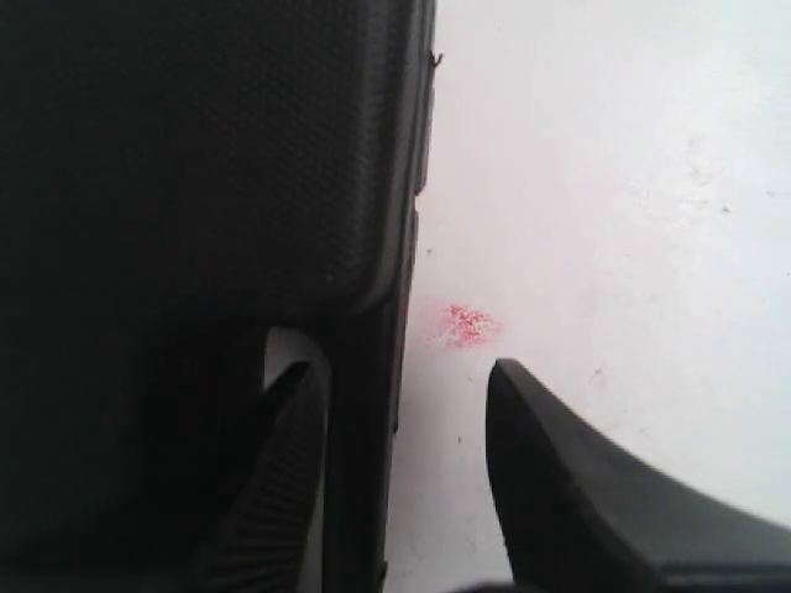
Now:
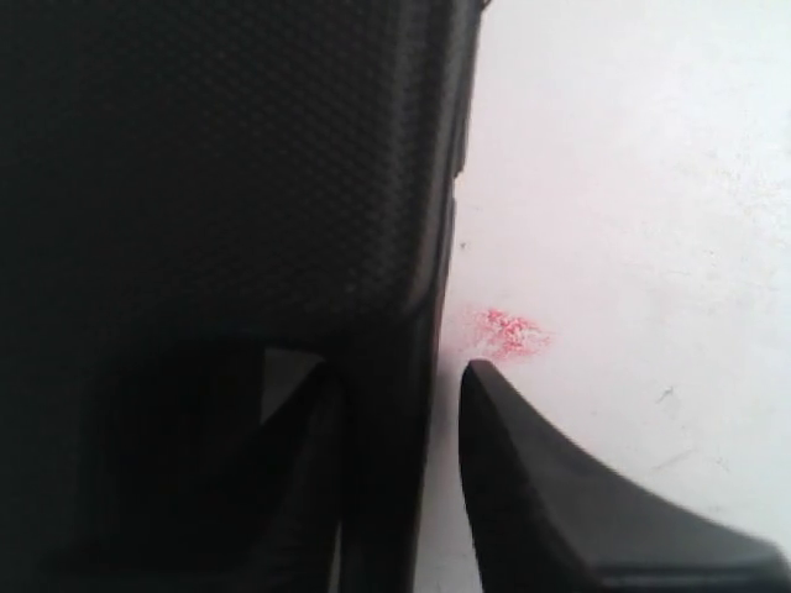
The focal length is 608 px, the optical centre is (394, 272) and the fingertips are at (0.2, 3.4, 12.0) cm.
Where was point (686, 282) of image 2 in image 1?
[610, 280]
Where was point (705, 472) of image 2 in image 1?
[630, 440]
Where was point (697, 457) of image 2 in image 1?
[624, 427]
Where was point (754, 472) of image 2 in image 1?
[672, 439]
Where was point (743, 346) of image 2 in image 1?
[657, 333]
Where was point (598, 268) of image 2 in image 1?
[539, 270]
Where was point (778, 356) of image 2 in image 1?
[686, 341]
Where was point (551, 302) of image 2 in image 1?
[502, 298]
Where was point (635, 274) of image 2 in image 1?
[569, 275]
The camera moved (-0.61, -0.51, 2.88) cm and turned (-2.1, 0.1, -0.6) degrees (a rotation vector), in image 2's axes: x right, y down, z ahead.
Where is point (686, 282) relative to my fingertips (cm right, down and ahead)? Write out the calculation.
In image 1: (610, 280)
Lens distortion: small
With the camera's turn undone = (610, 280) rotated by (2.1, -0.1, 0.6) degrees = (609, 260)
Disparity in x = 609 - 686 = -77 px
Pixels from centre = 609 - 394 = 215 px
Depth = (focal length * move right - pixels from centre * move ahead) / disparity = (608 * (-0.61) - 215 * 2.88) / (-77) = (-370.88 - 619.2) / (-77) = -990.08 / (-77) = 12.9 cm
Right of the camera = (x - centre x) * depth / focal length = (686 - 394) * 12.9 / 608 = 6.2 cm
Down from the camera = (y - centre y) * depth / focal length = (282 - 272) * 12.9 / 608 = 0.2 cm
From the fingertips = (right, down, depth) - fingertips = (6.2, 0.2, 12.9) - (0.2, 3.4, 12.0) = (6.0, -3.2, 0.9) cm
Between the fingers? no
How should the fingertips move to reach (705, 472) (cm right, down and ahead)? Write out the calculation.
In image 1: (630, 440)
Lens distortion: small
With the camera's turn undone = (630, 440) rotated by (2.1, -0.1, 0.6) degrees = (625, 419)
Disparity in x = 625 - 705 = -80 px
Pixels from centre = 625 - 394 = 231 px
Depth = (focal length * move right - pixels from centre * move ahead) / disparity = (608 * (-0.61) - 231 * 2.88) / (-80) = (-370.88 - 665.28) / (-80) = -1036.16 / (-80) = 13.0 cm
Right of the camera = (x - centre x) * depth / focal length = (705 - 394) * 13.0 / 608 = 6.6 cm
Down from the camera = (y - centre y) * depth / focal length = (472 - 272) * 13.0 / 608 = 4.3 cm
From the fingertips = (right, down, depth) - fingertips = (6.6, 4.3, 13.0) - (0.2, 3.4, 12.0) = (6.4, 0.9, 1.0) cm
Between the fingers? no
